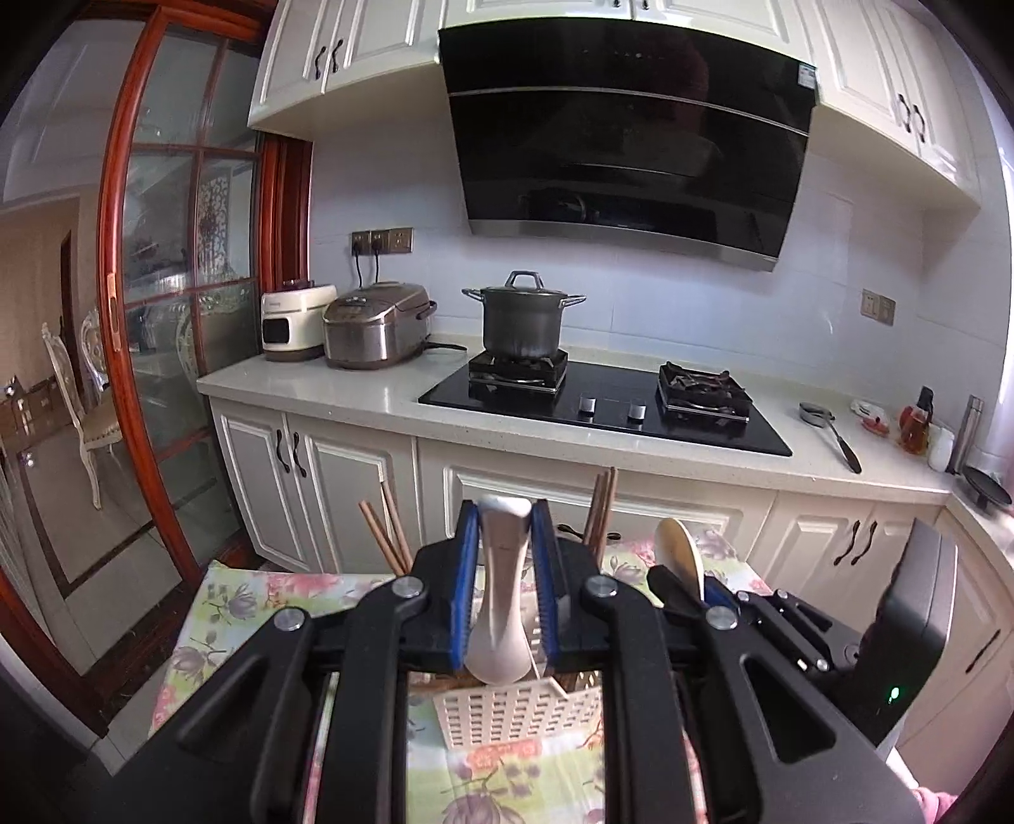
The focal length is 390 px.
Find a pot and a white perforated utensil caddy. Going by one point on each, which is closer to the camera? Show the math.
Pot: at (523, 319), depth ≈ 85.0 cm
White perforated utensil caddy: at (480, 716), depth ≈ 23.0 cm
Compare the depths: 23.0 < 85.0
Closer: white perforated utensil caddy
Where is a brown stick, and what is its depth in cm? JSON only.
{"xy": [388, 553], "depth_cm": 24.5}
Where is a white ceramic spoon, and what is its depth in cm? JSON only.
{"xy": [498, 656], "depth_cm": 15.6}
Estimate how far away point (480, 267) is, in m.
1.182
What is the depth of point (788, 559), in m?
0.659
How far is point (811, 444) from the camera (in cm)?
68.4
